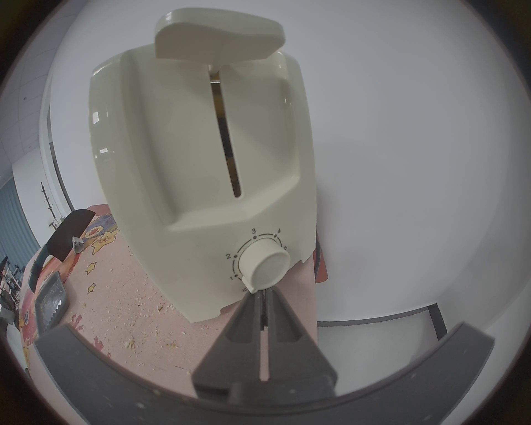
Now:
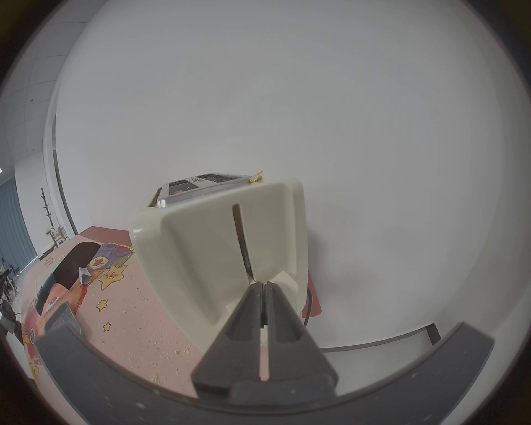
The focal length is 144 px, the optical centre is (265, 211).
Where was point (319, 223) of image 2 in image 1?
[326, 172]
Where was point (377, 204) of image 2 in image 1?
[388, 154]
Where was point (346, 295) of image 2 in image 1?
[353, 261]
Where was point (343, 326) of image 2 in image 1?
[348, 297]
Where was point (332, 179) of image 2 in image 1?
[339, 122]
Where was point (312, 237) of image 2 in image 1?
[319, 189]
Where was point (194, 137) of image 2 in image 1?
hidden
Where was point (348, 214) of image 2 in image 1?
[358, 162]
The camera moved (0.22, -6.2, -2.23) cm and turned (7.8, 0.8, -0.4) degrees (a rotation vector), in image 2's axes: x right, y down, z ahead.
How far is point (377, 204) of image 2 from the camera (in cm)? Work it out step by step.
Match in image 1: (388, 154)
Lens distortion: too large to triangulate
Estimated depth ~ 24.0 cm
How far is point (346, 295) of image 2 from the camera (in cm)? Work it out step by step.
Match in image 1: (353, 261)
Lens distortion: too large to triangulate
Estimated depth ~ 35.3 cm
